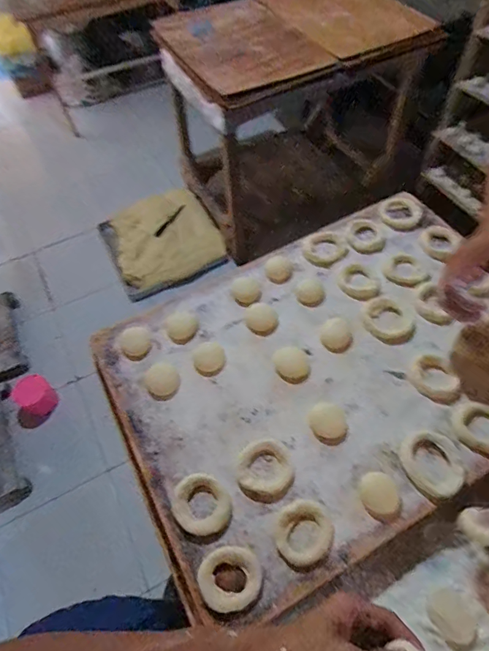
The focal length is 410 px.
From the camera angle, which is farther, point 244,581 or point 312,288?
point 312,288

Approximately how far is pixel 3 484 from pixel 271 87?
1.713m

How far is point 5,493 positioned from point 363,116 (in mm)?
1996

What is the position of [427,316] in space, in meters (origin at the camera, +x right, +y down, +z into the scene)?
(0.262, -0.014, 0.595)

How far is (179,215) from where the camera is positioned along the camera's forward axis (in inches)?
79.56

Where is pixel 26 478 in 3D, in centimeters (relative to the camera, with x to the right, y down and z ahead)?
(-77.7, 54.4, 147.6)

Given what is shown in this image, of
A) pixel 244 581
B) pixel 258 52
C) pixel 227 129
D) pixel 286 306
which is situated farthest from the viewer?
pixel 258 52

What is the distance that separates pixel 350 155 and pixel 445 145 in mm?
396

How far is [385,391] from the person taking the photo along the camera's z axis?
55.0 centimetres

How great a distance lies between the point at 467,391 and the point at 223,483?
0.330 metres

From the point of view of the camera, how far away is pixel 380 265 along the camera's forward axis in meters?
0.654

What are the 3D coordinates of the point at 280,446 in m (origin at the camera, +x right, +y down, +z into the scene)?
(0.045, 0.150, 0.512)

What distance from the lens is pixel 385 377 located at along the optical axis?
0.561 meters

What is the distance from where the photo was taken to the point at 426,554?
489mm

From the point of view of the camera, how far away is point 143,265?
186.5 cm

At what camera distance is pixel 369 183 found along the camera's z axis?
6.433ft

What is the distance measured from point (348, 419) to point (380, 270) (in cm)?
25.2

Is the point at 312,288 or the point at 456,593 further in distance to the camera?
the point at 312,288

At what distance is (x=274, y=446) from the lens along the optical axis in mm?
512

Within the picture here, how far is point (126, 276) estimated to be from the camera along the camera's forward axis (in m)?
1.836

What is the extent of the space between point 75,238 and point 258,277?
1.734 m

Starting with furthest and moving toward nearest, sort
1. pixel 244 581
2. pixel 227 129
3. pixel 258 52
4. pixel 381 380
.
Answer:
pixel 258 52 → pixel 227 129 → pixel 381 380 → pixel 244 581

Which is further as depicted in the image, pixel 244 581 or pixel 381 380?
pixel 381 380
